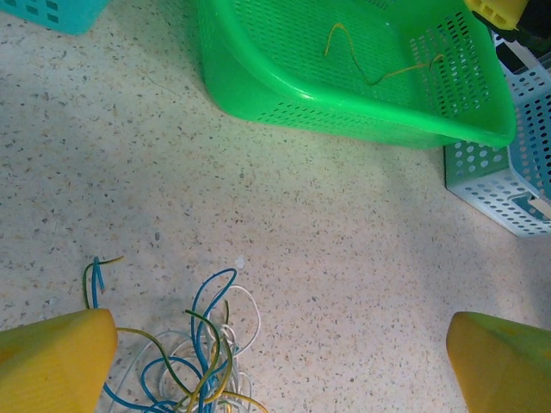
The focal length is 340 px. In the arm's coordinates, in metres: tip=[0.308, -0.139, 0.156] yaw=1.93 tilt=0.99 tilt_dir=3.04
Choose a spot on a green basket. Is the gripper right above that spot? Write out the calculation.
Green basket: pixel (269, 73)
Spot straight below the gripper: (150, 331)
Gap right in the picture ≈ 0.021 m
Gap up in the picture ≈ 0.136 m
Picture right, in the arm's axes = (cos(yaw), sin(yaw)) = (cos(1.93), sin(1.93)) = (-0.352, 0.936)
Picture up, in the arm's axes = (-sin(yaw), cos(yaw)) = (-0.936, -0.352)
Move = gap right × picture right + gap up × picture up = 0.021 × (-0.352, 0.936) + 0.136 × (-0.936, -0.352) = (-0.135, -0.028) m
Goal = tip + move = (0.308, -0.139) + (-0.135, -0.028) = (0.173, -0.167) m
Distance to move = √((-0.135)² + (-0.028)²) = 0.138 m
Lined up (within 0.02 m)? 0.138 ≥ 0.02, so no
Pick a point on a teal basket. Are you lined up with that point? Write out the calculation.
Teal basket: pixel (67, 16)
Spot straight below the gripper: (150, 331)
Gap right in the picture ≈ -0.084 m
Gap up in the picture ≈ 0.182 m
Picture right, in the arm's axes = (cos(yaw), sin(yaw)) = (cos(1.93), sin(1.93)) = (-0.352, 0.936)
Picture up, in the arm's axes = (-sin(yaw), cos(yaw)) = (-0.936, -0.352)
Move = gap right × picture right + gap up × picture up = -0.084 × (-0.352, 0.936) + 0.182 × (-0.936, -0.352) = (-0.141, -0.143) m
Goal = tip + move = (0.308, -0.139) + (-0.141, -0.143) = (0.167, -0.282) m
Distance to move = √((-0.141)² + (-0.143)²) = 0.201 m
Lined up (within 0.02 m)? 0.201 ≥ 0.02, so no
